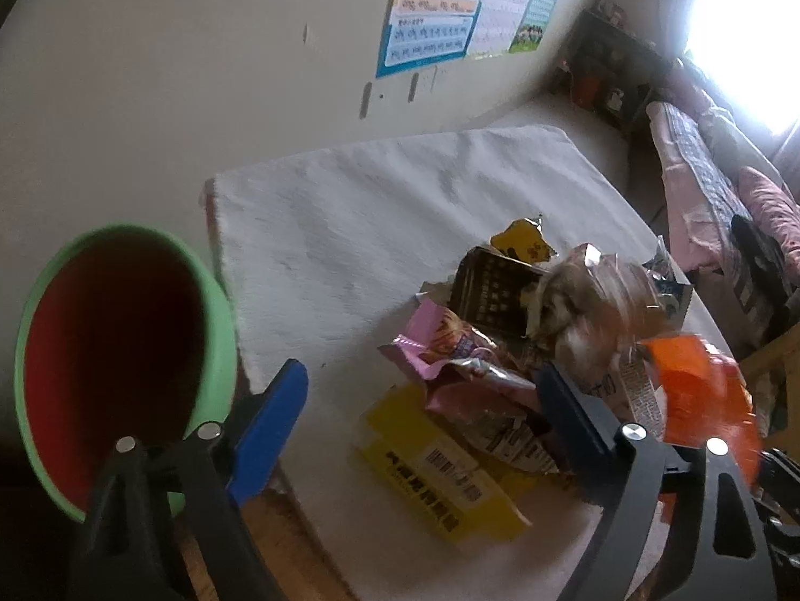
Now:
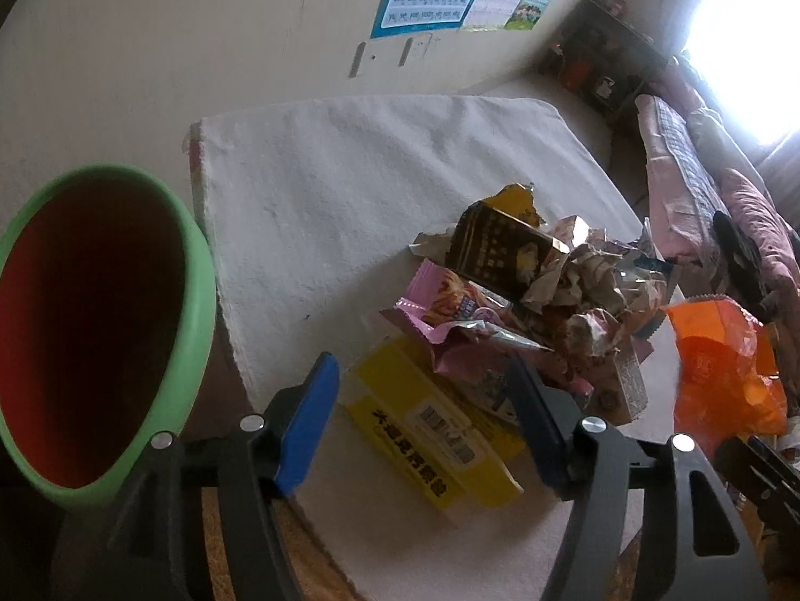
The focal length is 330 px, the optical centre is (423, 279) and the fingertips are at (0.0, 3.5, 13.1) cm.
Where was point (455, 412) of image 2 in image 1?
[462, 454]
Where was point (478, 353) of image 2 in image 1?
[473, 391]
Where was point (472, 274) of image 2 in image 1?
[474, 321]
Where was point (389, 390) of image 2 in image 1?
[399, 434]
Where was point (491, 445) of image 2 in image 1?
[498, 483]
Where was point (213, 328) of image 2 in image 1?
[235, 378]
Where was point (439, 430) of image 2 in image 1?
[447, 471]
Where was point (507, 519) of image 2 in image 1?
[521, 551]
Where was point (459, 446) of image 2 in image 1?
[467, 486]
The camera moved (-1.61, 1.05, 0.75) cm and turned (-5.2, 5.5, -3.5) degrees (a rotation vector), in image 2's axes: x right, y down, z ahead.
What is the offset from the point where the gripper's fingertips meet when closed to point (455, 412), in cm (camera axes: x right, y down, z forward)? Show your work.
In image 1: (462, 454)
Lens distortion: large, but it has little effect on this depth
Without the rotation = (462, 454) rotated by (5.2, -5.5, 3.5) degrees = (420, 418)
Parallax in x = 420 - 455 = -35 px
Pixels from centre = 420 - 423 = -3 px
Depth = (focal length · move right - pixels from centre · move ahead) / parallax = (330 · (-1.61) - (-3) · 0.75) / (-35) = (-531.3 - (-2.25)) / (-35) = -529.05 / (-35) = 15.1 cm
Right of the camera ≈ 1.6 cm
Down from the camera ≈ 6.5 cm
From the fingertips = (right, down, depth) - fingertips = (1.6, 6.5, 15.1) - (0.0, 3.5, 13.1) = (1.6, 3.0, 2.0) cm
Is that point where the fingertips would close? no
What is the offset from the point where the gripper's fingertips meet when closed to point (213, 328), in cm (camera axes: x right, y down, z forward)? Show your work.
In image 1: (235, 378)
Lens distortion: large, but it has little effect on this depth
Without the rotation = (235, 378) rotated by (5.2, -5.5, 3.5) degrees = (190, 338)
Parallax in x = 190 - 213 = -23 px
Pixels from centre = 190 - 423 = -233 px
Depth = (focal length · move right - pixels from centre · move ahead) / parallax = (330 · (-1.61) - (-233) · 0.75) / (-23) = (-531.3 - (-174.75)) / (-23) = -356.55 / (-23) = 15.5 cm
Right of the camera ≈ -11.7 cm
Down from the camera ≈ 2.7 cm
From the fingertips = (right, down, depth) - fingertips = (-11.7, 2.7, 15.5) - (0.0, 3.5, 13.1) = (-11.7, -0.8, 2.4) cm
Is that point where the fingertips would close? no
